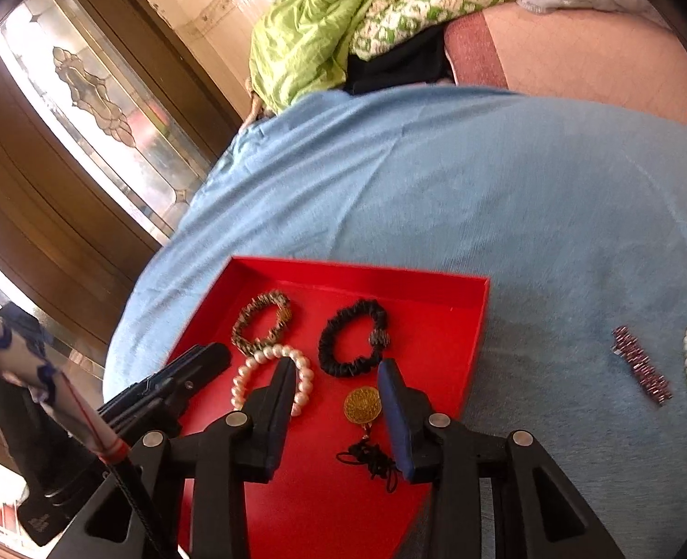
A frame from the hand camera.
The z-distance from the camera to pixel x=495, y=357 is 5.9 in.
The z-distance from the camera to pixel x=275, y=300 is 9.3 in.
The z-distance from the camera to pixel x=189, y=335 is 9.2 in.
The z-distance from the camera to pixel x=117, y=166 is 25.4 in.
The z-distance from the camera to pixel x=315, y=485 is 5.4 in.
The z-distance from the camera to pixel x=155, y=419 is 3.6 in.
